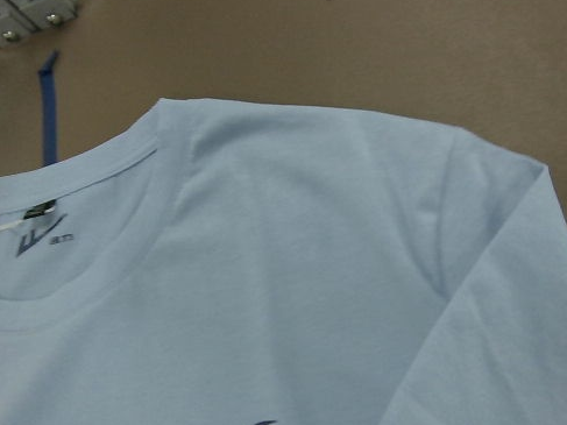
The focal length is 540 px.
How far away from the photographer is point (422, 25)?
0.281 meters

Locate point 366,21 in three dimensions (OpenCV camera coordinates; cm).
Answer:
(4.5, -10.3, 29.2)

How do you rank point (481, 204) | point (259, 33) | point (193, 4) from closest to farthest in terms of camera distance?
point (481, 204)
point (259, 33)
point (193, 4)

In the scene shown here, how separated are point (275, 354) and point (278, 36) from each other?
175mm

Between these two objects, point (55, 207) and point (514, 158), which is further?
point (55, 207)

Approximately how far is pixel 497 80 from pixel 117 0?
241 mm

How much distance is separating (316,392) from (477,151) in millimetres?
133

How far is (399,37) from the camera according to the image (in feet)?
0.928

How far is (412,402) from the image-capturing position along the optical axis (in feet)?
0.687

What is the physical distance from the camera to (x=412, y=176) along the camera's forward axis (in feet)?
0.837

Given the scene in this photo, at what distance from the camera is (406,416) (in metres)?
0.207

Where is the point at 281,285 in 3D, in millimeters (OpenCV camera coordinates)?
(-1, 35, 257)

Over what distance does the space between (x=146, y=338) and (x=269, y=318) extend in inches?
2.57

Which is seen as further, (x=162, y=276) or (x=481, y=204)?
(x=162, y=276)

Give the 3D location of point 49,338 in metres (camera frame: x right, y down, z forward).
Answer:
(-0.123, 0.066, 0.286)

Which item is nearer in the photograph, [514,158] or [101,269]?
[514,158]

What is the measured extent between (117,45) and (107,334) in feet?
0.585

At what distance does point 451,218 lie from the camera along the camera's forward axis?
24.3 centimetres

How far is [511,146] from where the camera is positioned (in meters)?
0.246

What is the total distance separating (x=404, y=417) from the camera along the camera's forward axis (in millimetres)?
207

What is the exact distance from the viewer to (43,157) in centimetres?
33.1

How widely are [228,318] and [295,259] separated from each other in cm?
4.3

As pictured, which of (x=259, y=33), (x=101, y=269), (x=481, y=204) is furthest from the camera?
(x=259, y=33)
